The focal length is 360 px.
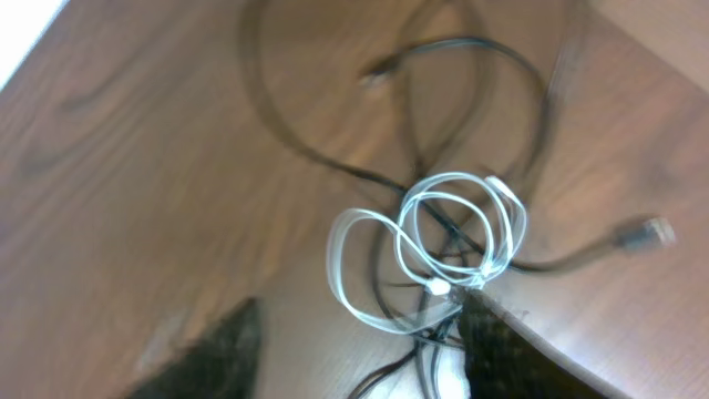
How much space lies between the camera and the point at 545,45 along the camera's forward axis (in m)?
0.322

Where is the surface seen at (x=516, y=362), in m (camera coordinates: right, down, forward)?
(0.030, 0.030, 0.064)

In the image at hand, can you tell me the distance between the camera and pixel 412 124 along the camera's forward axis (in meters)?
0.337

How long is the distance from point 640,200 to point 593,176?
45 mm

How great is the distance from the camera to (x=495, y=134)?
328mm

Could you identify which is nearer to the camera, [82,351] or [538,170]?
[538,170]

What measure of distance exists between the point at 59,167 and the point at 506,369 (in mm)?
471

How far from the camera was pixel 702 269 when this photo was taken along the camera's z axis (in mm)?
308

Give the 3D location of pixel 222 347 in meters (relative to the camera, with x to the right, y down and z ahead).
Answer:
(-0.025, 0.029, 0.069)

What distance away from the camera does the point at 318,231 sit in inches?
13.73

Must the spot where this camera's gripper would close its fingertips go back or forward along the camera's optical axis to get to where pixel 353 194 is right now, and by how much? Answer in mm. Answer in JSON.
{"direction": "forward", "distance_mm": 250}

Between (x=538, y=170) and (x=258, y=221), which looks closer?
(x=538, y=170)

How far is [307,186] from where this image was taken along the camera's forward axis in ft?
1.148

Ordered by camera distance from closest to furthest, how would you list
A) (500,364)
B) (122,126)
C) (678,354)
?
(500,364) → (678,354) → (122,126)

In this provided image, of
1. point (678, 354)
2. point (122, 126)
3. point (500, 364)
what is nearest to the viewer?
point (500, 364)

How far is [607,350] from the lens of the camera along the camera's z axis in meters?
0.317

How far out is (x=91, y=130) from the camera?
37.9 cm

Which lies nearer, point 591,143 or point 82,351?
point 591,143

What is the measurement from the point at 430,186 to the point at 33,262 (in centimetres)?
43.0

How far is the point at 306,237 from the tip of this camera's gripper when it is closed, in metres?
0.259

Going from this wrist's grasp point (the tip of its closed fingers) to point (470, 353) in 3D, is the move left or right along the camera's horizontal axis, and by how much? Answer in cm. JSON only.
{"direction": "right", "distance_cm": 2.9}

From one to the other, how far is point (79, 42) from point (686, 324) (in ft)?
2.123

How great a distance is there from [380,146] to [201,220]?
19.5cm

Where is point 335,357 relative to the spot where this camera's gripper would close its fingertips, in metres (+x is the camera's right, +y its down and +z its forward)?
(-0.015, 0.120, 0.252)

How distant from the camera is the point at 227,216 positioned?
360 millimetres

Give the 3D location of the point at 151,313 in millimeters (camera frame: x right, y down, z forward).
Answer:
(-208, 120, 371)

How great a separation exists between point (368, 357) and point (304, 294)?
8.6cm
